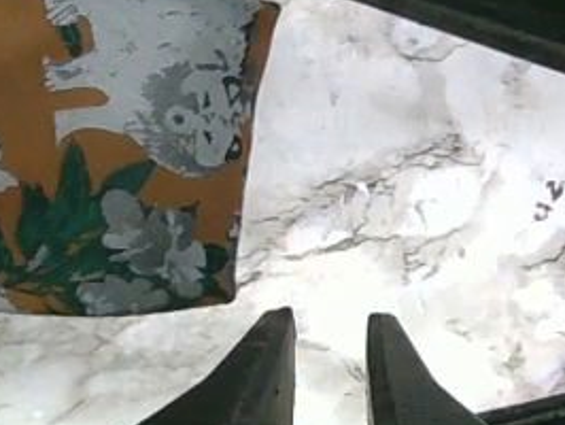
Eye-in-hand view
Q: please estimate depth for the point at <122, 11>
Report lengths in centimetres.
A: ~16.2 cm
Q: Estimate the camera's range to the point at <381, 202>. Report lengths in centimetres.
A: ~31.3 cm
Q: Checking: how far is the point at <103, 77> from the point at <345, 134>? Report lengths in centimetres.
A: ~15.0 cm
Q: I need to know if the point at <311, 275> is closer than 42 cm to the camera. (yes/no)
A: yes
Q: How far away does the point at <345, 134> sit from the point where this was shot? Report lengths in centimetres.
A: ~30.3 cm
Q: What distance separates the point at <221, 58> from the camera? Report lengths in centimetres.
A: ~16.6 cm
